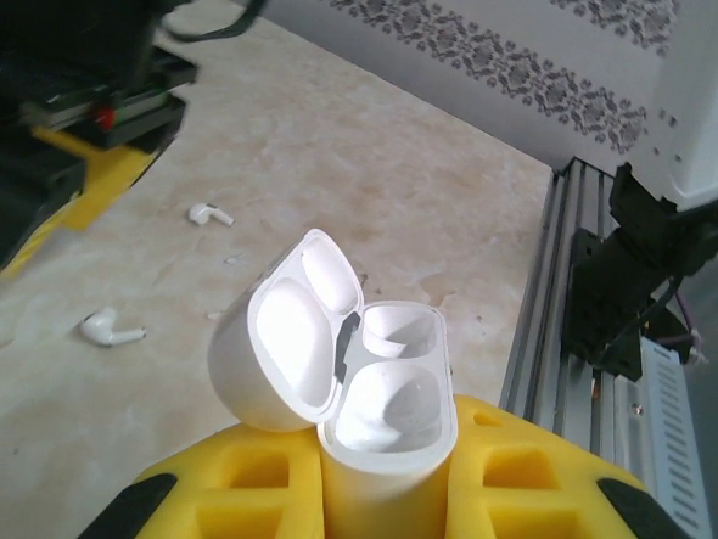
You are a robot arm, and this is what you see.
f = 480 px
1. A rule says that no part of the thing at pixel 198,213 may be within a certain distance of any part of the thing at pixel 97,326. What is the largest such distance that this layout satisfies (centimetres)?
9.4cm
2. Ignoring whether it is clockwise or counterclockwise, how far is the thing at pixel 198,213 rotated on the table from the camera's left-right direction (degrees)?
14°
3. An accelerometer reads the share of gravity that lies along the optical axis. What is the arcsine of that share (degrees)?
42°
